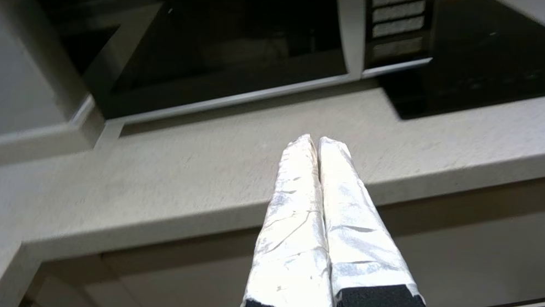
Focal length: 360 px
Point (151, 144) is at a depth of 53 cm.
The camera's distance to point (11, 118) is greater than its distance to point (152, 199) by 9 cm.
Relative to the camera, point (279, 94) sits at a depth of 53 cm.
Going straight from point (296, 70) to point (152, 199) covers 26 cm.
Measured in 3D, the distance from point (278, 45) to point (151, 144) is 23 cm.
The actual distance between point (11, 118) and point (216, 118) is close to 29 cm.
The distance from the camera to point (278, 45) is 48 cm.
